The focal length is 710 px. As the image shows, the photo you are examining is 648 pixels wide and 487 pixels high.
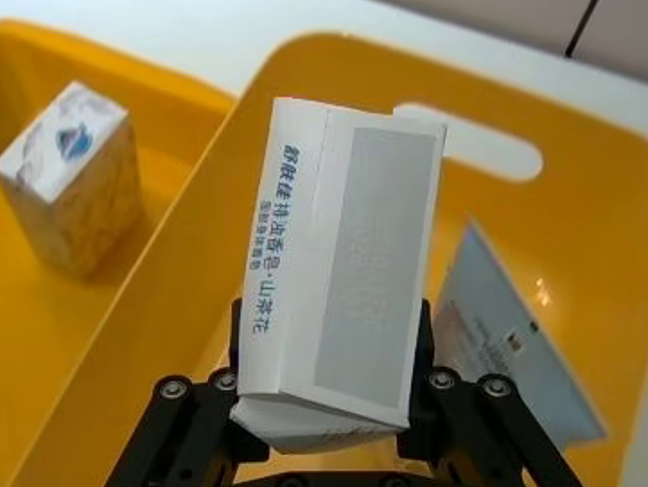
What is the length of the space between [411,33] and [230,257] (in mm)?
218

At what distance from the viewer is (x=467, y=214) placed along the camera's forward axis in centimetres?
39.7

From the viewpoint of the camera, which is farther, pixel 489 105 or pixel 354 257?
pixel 489 105

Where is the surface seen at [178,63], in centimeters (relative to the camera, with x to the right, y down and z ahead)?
(-9.8, -11.9, 47.6)

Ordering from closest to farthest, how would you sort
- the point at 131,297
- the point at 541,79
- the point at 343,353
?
the point at 343,353 → the point at 131,297 → the point at 541,79

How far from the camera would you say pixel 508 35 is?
457mm

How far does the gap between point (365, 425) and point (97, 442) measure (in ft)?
0.557

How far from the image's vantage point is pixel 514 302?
0.737 feet

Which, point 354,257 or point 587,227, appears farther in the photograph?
point 587,227

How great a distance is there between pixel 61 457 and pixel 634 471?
287mm

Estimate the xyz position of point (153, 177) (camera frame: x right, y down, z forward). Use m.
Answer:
(-0.102, -0.039, 0.418)

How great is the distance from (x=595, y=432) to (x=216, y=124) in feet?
0.818

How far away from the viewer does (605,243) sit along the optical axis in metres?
0.354

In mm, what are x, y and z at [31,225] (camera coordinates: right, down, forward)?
(-146, -9, 345)

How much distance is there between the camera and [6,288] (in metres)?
0.389

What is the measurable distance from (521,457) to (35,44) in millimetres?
349

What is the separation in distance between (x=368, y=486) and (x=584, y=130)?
0.244 meters

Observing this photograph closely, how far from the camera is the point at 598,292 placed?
14.27 inches

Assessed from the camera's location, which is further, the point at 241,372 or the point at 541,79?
the point at 541,79

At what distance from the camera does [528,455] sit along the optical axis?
145 mm

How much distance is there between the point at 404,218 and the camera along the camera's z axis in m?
0.157

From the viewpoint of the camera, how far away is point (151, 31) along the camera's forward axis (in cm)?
48.8

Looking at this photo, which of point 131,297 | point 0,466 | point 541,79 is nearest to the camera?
point 131,297
